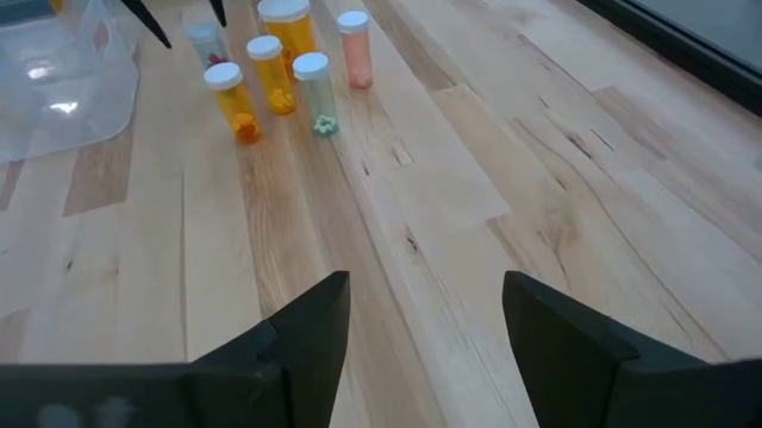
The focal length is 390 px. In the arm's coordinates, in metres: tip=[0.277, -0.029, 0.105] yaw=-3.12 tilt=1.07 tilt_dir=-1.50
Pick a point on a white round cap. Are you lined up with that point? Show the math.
White round cap: at (311, 64)
Spot straight below the gripper: (424, 404)
Error right in the image ≈ -0.069 m
Error up in the image ≈ 0.213 m
Image right, in the arm's axes = (cos(yaw), sin(yaw)) = (cos(-3.12), sin(-3.12)) = (-1.000, -0.022)
Image up, in the arm's axes = (-sin(yaw), cos(yaw)) = (0.022, -1.000)
Move = error right × image right + error up × image up = -0.069 × (-1.000, -0.022) + 0.213 × (0.022, -1.000) = (0.074, -0.211) m
Target = tip + move = (0.277, -0.029) + (0.074, -0.211) = (0.351, -0.240) m
Length of the move = √(0.074² + (-0.211)²) = 0.224 m
Lined up (within 0.02 m)? 0.224 ≥ 0.02, so no
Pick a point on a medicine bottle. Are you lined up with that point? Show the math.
Medicine bottle: at (223, 76)
Spot straight below the gripper: (424, 404)
Error right in the image ≈ -0.134 m
Error up in the image ≈ 0.205 m
Image right, in the arm's axes = (cos(yaw), sin(yaw)) = (cos(-3.12), sin(-3.12)) = (-1.000, -0.022)
Image up, in the arm's axes = (-sin(yaw), cos(yaw)) = (0.022, -1.000)
Move = error right × image right + error up × image up = -0.134 × (-1.000, -0.022) + 0.205 × (0.022, -1.000) = (0.139, -0.202) m
Target = tip + move = (0.277, -0.029) + (0.139, -0.202) = (0.416, -0.231) m
Length of the move = √(0.139² + (-0.202)²) = 0.245 m
Lined up (within 0.02 m)? 0.245 ≥ 0.02, so no
